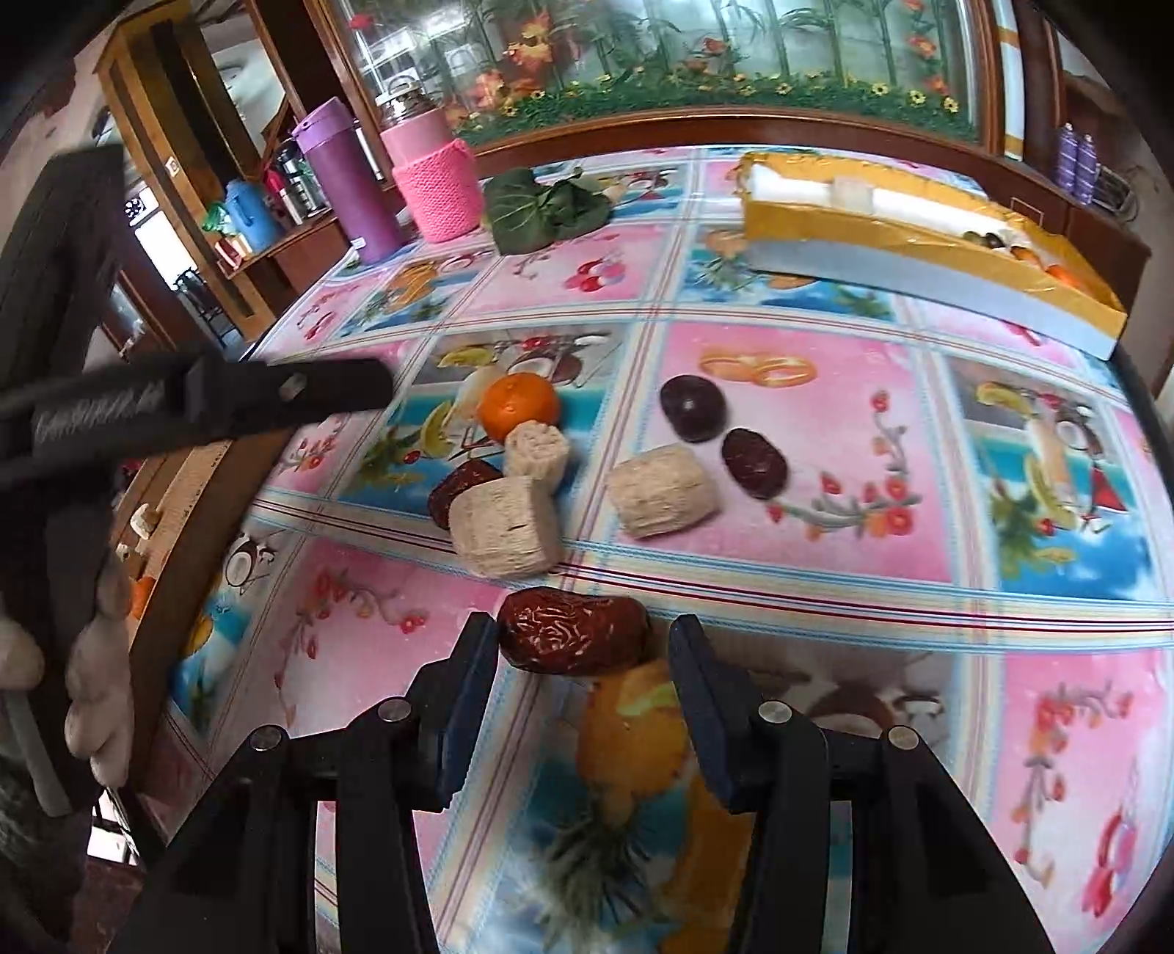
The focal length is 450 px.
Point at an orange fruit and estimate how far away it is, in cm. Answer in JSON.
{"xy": [515, 398], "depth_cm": 17.6}
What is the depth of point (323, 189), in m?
0.361
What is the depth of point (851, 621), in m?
0.119
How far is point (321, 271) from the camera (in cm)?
130.6
